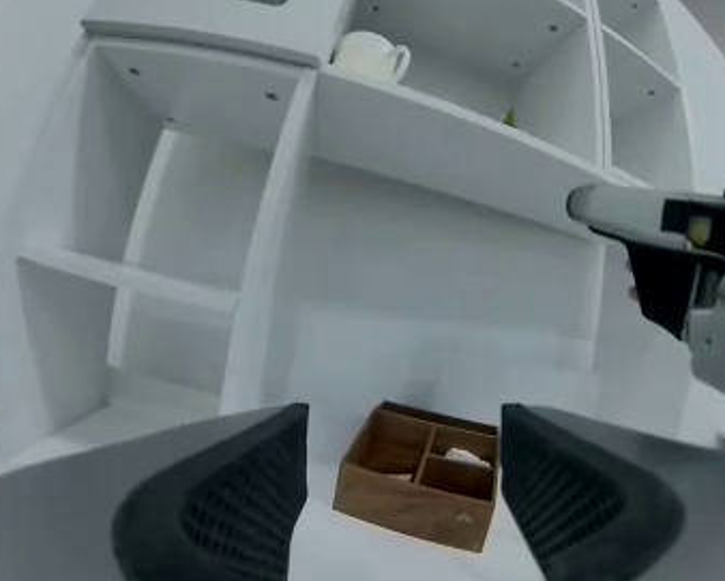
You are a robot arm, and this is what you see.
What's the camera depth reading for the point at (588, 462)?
2.1 inches
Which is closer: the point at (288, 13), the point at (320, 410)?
the point at (288, 13)
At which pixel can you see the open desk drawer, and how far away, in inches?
not visible
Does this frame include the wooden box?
yes
